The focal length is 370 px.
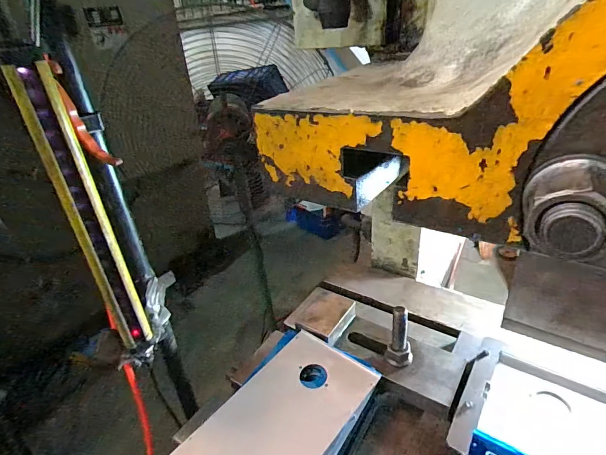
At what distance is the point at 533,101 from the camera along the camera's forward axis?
0.504ft

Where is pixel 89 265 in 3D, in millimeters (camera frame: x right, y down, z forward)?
(-234, 42, 395)

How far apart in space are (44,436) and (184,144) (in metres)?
0.487

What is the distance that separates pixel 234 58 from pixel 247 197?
57.8 cm

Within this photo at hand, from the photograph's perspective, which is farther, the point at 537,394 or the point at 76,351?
the point at 537,394

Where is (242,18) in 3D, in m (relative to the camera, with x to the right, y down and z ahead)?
(-0.186, -0.639, 1.115)

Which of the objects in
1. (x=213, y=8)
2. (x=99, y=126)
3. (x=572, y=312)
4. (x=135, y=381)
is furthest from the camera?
(x=213, y=8)

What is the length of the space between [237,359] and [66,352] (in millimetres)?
369

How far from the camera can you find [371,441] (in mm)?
515

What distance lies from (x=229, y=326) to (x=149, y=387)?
0.595ft

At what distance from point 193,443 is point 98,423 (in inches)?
7.50

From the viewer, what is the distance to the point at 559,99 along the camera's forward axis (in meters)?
0.148

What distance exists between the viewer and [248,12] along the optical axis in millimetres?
1135

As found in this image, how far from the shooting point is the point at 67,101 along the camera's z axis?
375mm

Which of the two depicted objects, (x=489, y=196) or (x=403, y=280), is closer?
(x=489, y=196)

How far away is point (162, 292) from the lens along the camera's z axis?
0.559m

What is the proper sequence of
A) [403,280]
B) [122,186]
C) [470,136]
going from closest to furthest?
[470,136]
[122,186]
[403,280]

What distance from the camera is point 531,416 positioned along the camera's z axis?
46.4cm

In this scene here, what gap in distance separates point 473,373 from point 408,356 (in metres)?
0.088

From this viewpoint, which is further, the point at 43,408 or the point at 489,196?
the point at 43,408

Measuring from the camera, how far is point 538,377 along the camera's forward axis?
0.511 m

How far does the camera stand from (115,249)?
16.54 inches

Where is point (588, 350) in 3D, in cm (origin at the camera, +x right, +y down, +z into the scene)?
(29.5, 12.7, 38.7)
